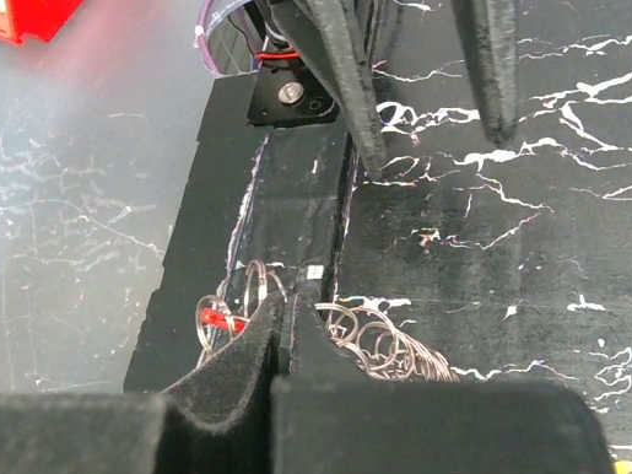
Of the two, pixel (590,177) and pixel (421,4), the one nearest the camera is pixel (590,177).
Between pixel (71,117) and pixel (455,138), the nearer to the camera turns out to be pixel (455,138).
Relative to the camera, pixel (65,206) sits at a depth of 43 cm.
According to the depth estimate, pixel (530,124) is 32 cm from the camera.
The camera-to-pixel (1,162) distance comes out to 50 cm.
